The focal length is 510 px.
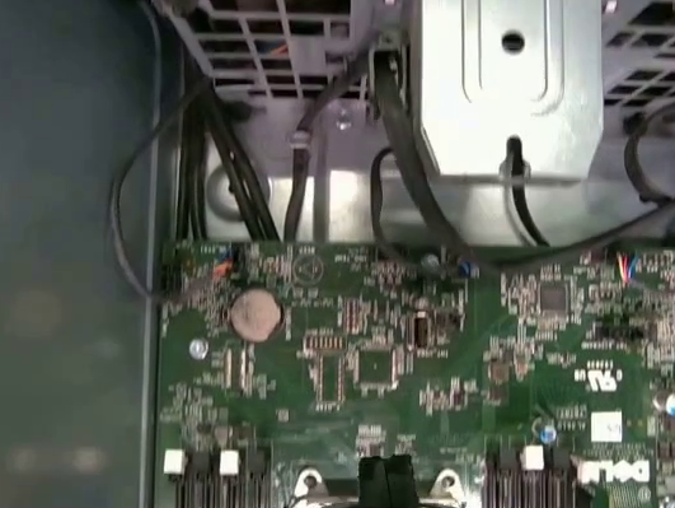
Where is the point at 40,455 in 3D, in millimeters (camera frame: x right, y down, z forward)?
(-77, 52, 130)

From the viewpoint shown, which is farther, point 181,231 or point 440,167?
point 181,231

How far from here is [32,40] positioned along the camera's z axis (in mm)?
131

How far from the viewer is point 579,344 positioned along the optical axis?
0.206 m

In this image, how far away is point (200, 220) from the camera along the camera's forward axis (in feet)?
0.739

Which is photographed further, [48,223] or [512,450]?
[512,450]

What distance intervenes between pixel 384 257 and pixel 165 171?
10.0cm

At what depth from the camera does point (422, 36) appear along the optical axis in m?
0.134

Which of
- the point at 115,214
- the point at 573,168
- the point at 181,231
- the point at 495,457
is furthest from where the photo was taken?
the point at 181,231

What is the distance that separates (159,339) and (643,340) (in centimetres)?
20.2

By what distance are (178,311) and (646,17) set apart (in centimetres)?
19.5

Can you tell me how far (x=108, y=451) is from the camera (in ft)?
0.557

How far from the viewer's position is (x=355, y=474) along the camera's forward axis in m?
0.201

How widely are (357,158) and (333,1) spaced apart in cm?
8.5

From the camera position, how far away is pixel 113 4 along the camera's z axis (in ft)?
0.566

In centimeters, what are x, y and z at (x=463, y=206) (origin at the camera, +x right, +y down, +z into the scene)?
(5.7, -2.1, 22.5)

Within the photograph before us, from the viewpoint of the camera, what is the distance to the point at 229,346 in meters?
0.207

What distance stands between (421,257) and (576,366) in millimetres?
79

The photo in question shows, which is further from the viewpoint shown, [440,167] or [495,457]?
[495,457]

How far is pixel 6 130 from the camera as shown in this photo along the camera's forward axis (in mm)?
121

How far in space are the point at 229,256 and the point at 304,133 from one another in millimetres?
69

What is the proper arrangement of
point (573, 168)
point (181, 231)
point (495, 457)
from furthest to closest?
1. point (181, 231)
2. point (495, 457)
3. point (573, 168)

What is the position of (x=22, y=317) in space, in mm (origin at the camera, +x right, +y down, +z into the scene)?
(-77, 16, 124)
